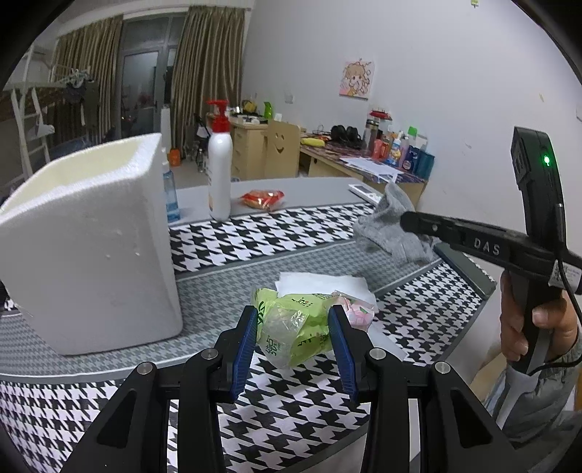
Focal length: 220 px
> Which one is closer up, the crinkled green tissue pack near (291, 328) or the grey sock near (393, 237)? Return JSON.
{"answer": "crinkled green tissue pack"}
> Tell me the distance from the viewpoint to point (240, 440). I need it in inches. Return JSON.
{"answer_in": 5.0}
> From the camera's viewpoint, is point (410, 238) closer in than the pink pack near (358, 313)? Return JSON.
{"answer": false}
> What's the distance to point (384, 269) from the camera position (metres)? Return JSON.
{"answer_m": 0.330}
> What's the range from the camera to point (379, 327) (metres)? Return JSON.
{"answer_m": 0.240}
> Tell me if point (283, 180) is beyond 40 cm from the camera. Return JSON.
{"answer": true}
